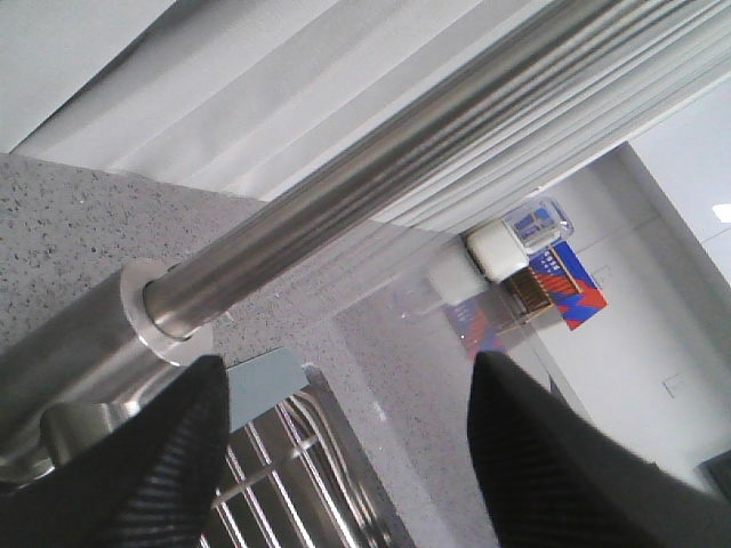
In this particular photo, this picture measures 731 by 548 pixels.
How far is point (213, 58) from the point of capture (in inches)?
11.59

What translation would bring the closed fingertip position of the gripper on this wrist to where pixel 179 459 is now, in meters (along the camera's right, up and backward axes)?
(-0.026, -0.001, 0.036)

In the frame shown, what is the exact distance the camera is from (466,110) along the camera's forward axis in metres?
0.152

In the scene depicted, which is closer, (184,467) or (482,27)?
(184,467)

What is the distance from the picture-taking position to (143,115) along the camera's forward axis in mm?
311

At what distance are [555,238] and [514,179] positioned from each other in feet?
2.446

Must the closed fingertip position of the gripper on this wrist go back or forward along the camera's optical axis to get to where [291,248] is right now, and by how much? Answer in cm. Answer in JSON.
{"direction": "forward", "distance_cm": 5.0}

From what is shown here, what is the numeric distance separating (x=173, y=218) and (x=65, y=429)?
0.671 ft

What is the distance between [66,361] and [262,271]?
0.075 meters

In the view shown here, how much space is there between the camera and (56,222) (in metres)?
0.283

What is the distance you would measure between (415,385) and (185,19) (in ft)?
1.687

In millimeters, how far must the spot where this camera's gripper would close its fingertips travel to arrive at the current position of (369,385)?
437

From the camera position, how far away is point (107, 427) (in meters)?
0.196

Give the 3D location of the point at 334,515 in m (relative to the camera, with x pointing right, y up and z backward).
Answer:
(-0.013, -0.199, -0.422)

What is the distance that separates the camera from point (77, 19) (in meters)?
0.226

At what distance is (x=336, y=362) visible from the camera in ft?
1.656

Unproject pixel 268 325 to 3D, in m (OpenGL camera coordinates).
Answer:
(-0.063, -0.059, -0.427)

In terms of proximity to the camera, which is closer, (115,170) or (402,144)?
(402,144)

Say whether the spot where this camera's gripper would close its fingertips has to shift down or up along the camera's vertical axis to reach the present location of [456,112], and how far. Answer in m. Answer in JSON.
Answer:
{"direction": "up", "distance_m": 0.067}

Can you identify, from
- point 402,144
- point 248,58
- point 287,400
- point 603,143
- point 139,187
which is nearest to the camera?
point 402,144

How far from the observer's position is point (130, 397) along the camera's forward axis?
19.9cm

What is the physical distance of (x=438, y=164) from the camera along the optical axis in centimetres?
16.1

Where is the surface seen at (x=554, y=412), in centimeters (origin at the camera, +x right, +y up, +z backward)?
(3.3, -2.6, -9.1)

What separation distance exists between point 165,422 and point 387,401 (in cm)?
50.1

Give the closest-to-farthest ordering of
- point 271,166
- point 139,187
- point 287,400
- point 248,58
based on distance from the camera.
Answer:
point 248,58
point 139,187
point 287,400
point 271,166

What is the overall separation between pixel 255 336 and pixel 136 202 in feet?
0.400

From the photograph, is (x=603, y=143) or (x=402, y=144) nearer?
(x=402, y=144)
